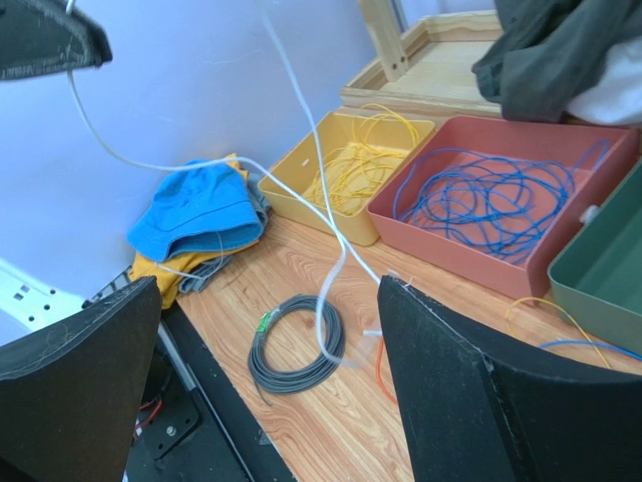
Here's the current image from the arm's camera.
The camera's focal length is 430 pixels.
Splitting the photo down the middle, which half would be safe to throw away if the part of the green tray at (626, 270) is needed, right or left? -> Left.
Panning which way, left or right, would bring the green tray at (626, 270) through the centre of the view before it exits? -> Right.
